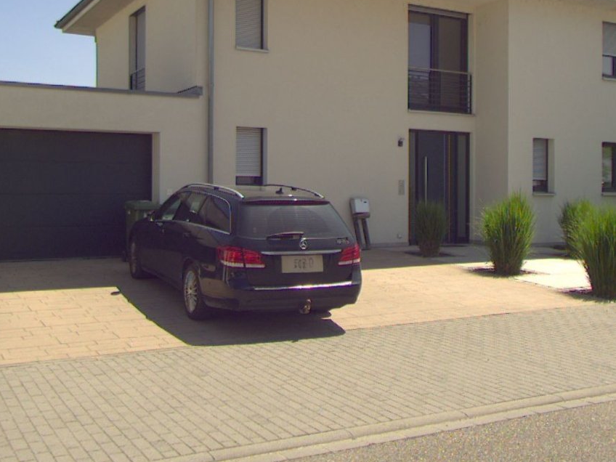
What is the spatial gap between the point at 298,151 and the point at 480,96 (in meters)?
4.93

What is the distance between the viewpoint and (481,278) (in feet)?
38.5

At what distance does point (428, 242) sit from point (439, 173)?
280cm

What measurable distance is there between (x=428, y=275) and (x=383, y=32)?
6.18 metres

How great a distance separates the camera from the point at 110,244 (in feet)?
42.8

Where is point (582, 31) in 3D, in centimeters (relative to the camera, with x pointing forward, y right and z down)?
(1750, 659, -464)

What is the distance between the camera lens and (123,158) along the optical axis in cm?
1305

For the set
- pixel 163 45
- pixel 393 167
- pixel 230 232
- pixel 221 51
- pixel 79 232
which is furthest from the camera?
pixel 393 167

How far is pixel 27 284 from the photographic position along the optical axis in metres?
9.85

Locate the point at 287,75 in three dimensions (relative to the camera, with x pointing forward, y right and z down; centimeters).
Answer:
(1437, -43, -303)

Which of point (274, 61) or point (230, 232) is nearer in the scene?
point (230, 232)

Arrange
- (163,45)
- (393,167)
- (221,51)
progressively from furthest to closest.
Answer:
(393,167), (163,45), (221,51)

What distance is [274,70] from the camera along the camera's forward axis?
14.2 meters

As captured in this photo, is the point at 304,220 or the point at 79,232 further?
the point at 79,232

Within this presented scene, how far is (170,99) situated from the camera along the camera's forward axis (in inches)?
514

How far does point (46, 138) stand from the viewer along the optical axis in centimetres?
1231

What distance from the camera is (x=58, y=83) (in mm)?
11938

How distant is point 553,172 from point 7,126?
39.7 ft

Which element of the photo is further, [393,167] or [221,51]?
[393,167]

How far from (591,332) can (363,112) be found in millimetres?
8181

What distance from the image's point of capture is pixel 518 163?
1655cm

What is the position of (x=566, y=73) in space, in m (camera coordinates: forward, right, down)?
(17.26, 6.10, -3.60)

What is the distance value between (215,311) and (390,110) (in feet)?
28.2
